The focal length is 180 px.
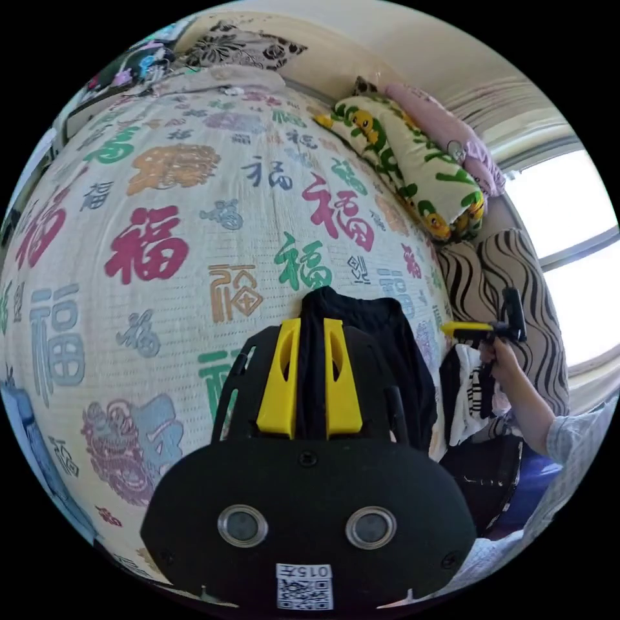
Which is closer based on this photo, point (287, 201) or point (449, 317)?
point (287, 201)

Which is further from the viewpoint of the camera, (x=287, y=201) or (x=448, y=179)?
(x=448, y=179)

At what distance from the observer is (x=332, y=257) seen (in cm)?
34.9

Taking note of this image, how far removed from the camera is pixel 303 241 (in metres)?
0.320

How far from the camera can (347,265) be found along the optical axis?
36.8cm

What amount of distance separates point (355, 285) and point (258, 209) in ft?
0.791

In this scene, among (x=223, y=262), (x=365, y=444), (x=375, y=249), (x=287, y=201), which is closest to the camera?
(x=365, y=444)

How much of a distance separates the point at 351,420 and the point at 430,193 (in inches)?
34.91

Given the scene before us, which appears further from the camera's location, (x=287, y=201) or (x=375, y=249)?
(x=375, y=249)

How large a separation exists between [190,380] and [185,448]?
9.3 centimetres

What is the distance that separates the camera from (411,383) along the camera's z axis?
1.222ft

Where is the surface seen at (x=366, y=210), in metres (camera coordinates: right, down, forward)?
(0.165, -0.320, 0.483)

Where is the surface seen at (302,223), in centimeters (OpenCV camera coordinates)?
(-1.9, -18.1, 33.1)

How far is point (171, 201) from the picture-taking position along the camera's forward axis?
0.692 ft

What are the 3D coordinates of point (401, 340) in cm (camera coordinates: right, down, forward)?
(21.1, 5.9, 39.8)

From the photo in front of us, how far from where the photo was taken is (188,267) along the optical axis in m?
0.215

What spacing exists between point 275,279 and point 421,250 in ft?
2.283

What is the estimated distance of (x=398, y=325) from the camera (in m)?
0.407

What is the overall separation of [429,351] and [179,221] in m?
0.704

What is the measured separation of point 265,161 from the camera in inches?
12.88

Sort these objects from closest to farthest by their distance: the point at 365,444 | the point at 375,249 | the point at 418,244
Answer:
the point at 365,444 < the point at 375,249 < the point at 418,244

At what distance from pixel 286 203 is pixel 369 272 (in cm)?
23.7

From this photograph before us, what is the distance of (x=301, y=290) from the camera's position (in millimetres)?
294
